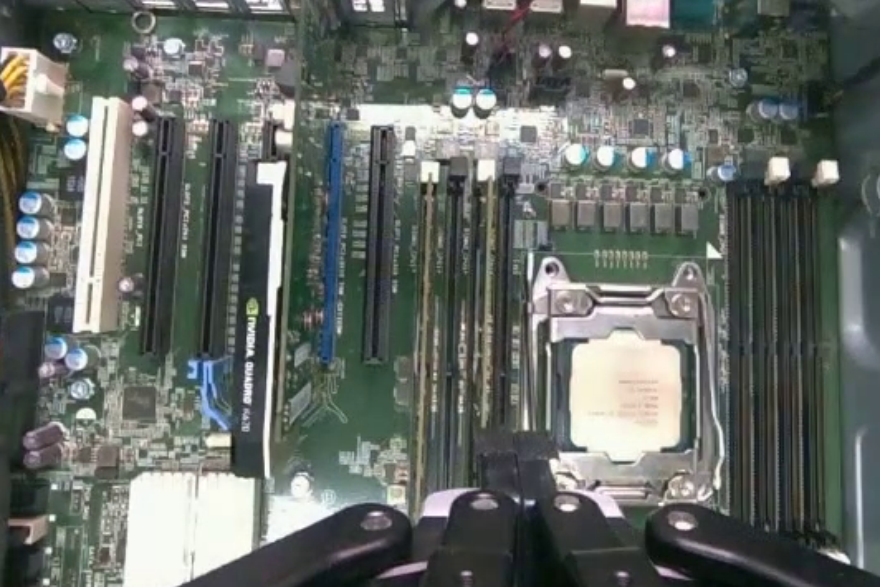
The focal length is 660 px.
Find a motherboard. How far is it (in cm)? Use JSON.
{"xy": [545, 240], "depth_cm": 25.9}
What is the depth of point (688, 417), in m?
0.252
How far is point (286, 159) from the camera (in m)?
0.197
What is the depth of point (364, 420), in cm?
24.8
